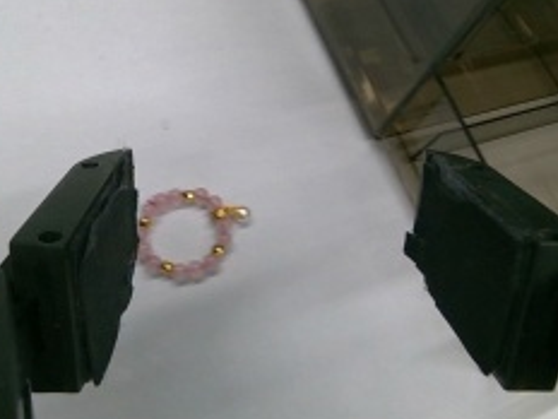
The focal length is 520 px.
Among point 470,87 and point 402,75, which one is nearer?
point 402,75

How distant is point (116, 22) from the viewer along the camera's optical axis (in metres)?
0.166

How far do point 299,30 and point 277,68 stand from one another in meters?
0.020

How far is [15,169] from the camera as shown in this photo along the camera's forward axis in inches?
5.43

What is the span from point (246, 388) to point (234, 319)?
0.017 metres

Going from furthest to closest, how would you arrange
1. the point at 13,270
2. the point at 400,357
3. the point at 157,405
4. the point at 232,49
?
the point at 232,49
the point at 400,357
the point at 157,405
the point at 13,270

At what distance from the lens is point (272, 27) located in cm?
18.1

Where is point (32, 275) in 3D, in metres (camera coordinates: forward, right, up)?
(0.067, -0.033, -0.009)

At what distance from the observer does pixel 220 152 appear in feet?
0.515

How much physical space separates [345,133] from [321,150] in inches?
0.43

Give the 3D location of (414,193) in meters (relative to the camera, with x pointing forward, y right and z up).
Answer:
(0.164, 0.042, 0.005)

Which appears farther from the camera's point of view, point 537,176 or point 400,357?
point 537,176

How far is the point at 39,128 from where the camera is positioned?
0.476 ft

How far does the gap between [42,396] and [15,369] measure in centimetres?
7.5

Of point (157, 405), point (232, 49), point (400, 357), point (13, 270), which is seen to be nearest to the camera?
point (13, 270)

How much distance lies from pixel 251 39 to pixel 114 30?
4.6 cm

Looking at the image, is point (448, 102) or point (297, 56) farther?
point (297, 56)

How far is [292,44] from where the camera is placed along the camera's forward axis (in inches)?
7.08

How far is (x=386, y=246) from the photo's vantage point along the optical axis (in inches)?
6.20

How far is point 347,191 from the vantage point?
162 millimetres

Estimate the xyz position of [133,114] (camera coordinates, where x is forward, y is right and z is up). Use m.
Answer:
(0.155, -0.044, 0.029)

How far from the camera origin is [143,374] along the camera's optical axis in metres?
0.126
